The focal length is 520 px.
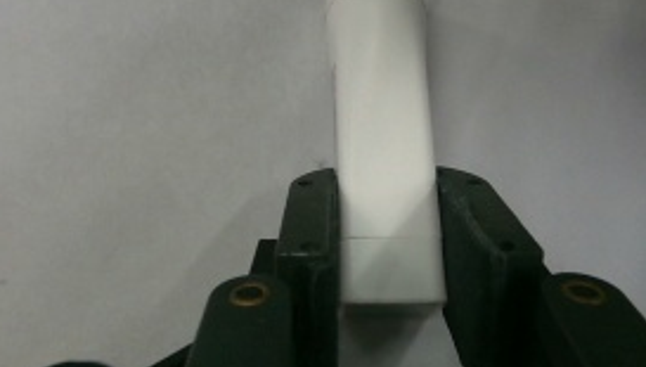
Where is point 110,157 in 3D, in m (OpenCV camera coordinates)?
(-0.050, -0.006, 0.124)

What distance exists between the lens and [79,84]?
13.2cm

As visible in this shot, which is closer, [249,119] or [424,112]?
[424,112]

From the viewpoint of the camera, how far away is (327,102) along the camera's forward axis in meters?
0.132

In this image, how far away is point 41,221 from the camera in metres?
0.116

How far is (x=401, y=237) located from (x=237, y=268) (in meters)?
0.045

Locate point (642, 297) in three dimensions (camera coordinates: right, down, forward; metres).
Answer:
(0.072, 0.026, 0.113)

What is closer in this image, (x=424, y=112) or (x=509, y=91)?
(x=424, y=112)

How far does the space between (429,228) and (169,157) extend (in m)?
0.069

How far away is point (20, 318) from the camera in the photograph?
108 millimetres

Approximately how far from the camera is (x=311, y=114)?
0.130m

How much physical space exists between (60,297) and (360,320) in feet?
0.207

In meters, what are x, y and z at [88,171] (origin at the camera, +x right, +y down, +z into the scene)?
(-0.055, -0.003, 0.122)

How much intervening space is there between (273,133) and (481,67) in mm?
60

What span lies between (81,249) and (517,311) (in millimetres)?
91

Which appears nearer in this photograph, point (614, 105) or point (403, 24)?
point (403, 24)

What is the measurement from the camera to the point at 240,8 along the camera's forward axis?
144 mm

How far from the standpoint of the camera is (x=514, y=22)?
5.72 inches

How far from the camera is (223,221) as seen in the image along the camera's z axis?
11.7cm

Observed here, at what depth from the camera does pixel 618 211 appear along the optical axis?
4.76 inches

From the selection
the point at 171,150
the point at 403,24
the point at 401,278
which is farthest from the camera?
the point at 171,150

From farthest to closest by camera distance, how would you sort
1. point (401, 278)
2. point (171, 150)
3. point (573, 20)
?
point (573, 20)
point (171, 150)
point (401, 278)

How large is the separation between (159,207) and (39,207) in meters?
0.027
